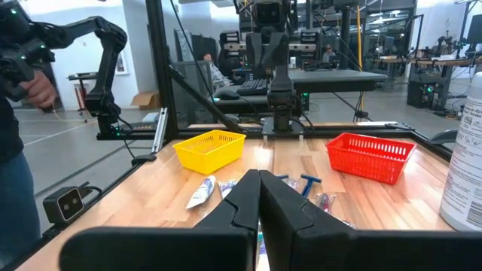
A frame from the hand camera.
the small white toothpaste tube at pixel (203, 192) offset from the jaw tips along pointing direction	28.3 cm
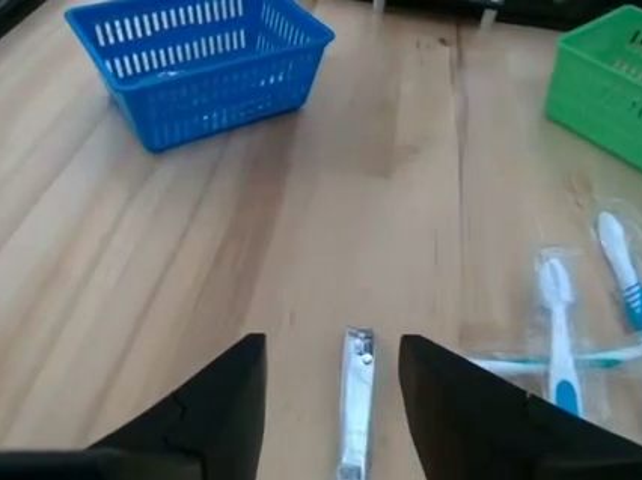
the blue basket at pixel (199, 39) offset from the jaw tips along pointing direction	32.9 cm
